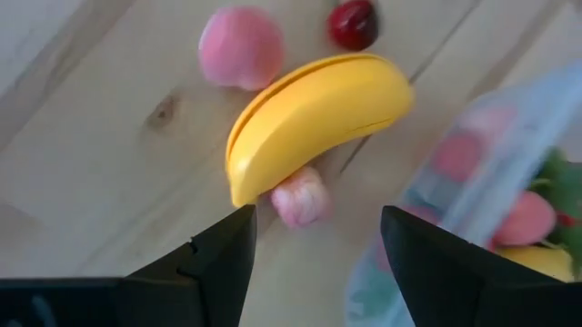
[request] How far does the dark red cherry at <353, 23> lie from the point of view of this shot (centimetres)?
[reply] 12.5
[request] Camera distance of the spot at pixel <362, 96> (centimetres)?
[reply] 12.0
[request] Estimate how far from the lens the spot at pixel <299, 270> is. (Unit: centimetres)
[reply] 15.9
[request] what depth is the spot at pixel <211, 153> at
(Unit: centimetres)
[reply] 13.6
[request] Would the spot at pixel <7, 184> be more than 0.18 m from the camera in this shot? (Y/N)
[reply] N
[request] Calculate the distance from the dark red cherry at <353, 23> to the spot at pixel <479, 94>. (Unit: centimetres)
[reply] 9.5
